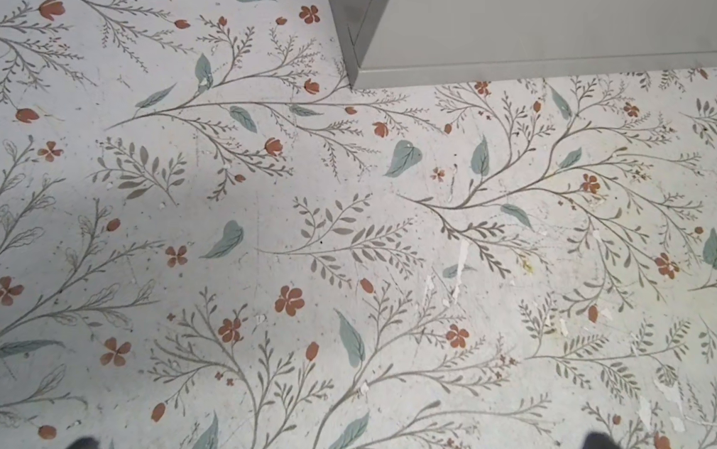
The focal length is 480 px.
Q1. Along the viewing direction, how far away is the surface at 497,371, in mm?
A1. About 301 mm from the camera.

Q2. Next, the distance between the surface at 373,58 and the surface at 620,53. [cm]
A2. Around 22.0 cm.

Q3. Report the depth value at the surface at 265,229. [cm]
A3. About 28.8 cm from the camera.

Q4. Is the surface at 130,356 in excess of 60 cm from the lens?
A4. no

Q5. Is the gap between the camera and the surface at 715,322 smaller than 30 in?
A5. yes

